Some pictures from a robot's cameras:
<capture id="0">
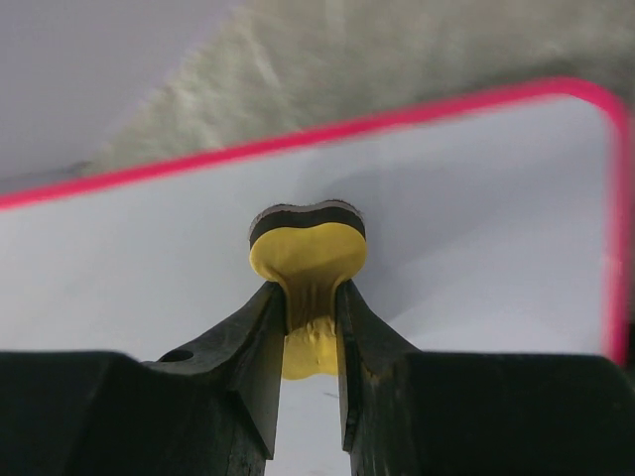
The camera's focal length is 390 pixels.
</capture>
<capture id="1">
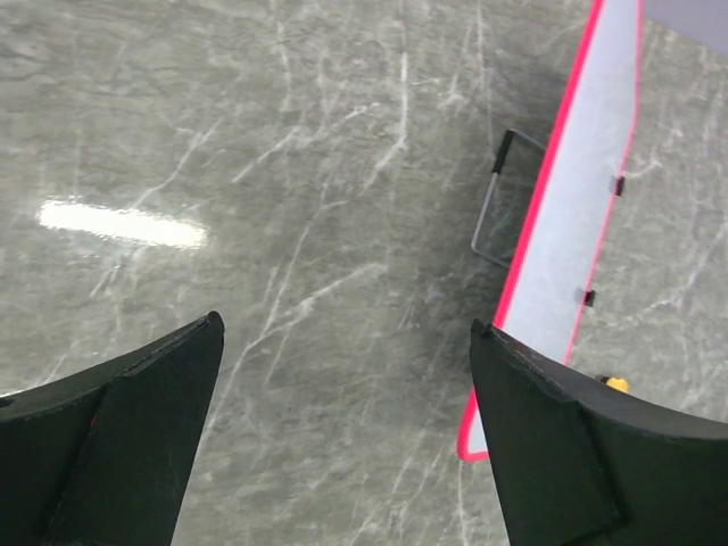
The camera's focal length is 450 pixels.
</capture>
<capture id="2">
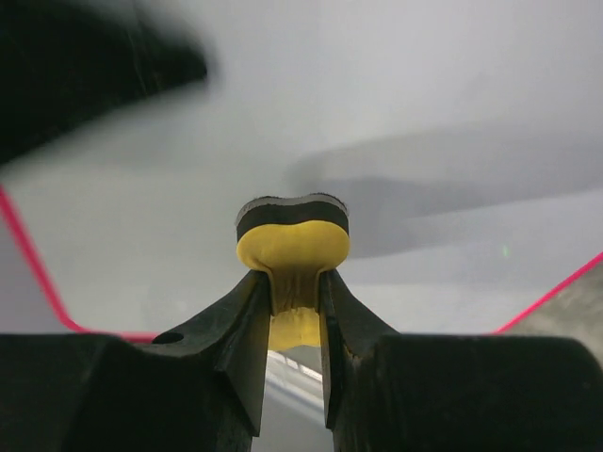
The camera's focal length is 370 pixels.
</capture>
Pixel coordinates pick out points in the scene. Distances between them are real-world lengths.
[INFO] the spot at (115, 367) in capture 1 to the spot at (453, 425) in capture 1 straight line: 435 mm
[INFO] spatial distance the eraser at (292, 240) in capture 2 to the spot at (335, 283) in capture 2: 20 mm
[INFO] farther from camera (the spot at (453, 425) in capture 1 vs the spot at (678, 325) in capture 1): the spot at (678, 325) in capture 1
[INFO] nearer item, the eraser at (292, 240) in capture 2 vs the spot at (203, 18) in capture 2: the eraser at (292, 240) in capture 2
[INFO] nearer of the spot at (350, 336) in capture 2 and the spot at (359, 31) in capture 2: the spot at (350, 336) in capture 2
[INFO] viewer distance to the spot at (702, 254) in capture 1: 637 mm
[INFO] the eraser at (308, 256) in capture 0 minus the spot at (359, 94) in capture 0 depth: -94 mm
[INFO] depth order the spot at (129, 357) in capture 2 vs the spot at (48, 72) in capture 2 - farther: the spot at (48, 72) in capture 2
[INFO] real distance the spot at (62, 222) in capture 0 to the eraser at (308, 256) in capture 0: 144 mm
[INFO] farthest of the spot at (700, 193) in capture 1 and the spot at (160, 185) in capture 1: the spot at (700, 193) in capture 1
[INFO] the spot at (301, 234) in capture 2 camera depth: 119 mm
